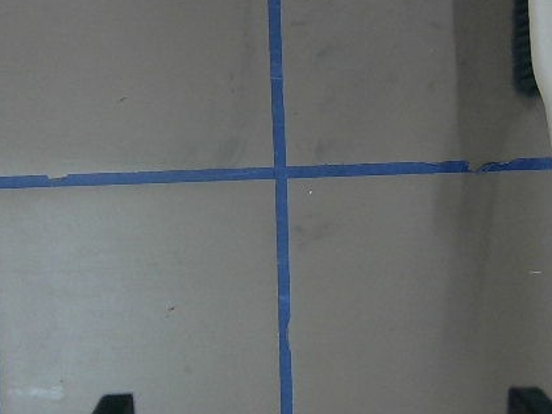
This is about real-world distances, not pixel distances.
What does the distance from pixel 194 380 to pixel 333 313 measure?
0.129 metres

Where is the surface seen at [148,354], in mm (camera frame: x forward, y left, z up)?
(512, 106, -122)

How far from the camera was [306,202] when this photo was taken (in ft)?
1.640

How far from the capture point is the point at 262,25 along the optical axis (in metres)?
0.486

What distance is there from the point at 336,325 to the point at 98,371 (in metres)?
0.202

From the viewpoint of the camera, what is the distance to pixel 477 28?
48.6 centimetres

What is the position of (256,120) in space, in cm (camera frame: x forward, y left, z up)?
(49.3, 1.6, 7.0)

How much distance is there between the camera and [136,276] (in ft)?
1.660

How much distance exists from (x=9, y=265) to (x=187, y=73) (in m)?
0.216

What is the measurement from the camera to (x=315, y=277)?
50.6 cm

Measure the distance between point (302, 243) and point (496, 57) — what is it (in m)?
0.218

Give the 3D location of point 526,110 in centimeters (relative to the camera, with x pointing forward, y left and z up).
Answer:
(49.2, -20.4, 7.9)

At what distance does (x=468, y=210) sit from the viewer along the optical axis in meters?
0.500

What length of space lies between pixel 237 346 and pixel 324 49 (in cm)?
25.4

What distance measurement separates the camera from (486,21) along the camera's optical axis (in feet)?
1.592

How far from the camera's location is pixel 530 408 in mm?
136

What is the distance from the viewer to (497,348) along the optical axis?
512 millimetres

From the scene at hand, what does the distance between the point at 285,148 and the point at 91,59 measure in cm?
17.2
